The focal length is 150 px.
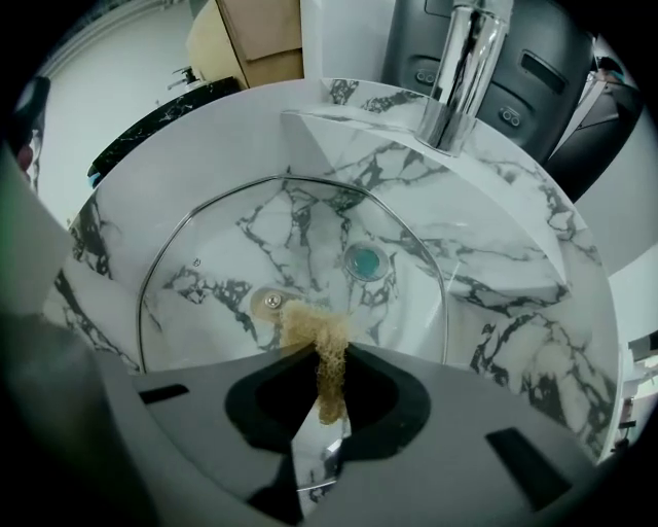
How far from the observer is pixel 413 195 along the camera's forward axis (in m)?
0.132

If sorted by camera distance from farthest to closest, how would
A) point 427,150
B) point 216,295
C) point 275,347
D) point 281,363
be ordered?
1. point 216,295
2. point 275,347
3. point 427,150
4. point 281,363

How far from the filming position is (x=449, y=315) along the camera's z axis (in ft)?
0.545

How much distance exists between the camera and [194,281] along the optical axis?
0.574 feet

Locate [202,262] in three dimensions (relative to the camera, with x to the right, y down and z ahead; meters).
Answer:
(-0.188, -0.003, 0.188)

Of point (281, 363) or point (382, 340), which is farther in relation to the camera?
point (382, 340)

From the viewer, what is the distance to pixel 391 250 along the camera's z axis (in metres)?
0.206

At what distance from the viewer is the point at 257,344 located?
14.8cm

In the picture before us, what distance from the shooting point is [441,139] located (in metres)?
0.098

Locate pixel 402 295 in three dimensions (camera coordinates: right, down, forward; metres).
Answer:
(0.087, 0.038, 0.178)

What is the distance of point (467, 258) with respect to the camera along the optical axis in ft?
0.429

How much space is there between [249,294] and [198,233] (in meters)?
0.124

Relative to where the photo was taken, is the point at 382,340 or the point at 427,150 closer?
the point at 427,150

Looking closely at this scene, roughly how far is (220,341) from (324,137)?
263 millimetres

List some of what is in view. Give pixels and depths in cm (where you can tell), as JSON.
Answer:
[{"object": "glass pot lid", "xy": [235, 247]}, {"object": "teal drain", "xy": [365, 261], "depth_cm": 19.8}, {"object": "small screw", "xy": [273, 302], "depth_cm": 13.5}, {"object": "tan mesh scrubber", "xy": [313, 327]}, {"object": "tap", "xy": [464, 73]}]

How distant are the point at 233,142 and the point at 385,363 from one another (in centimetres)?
26.2

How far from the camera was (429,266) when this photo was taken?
0.587 ft

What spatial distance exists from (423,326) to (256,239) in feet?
0.811
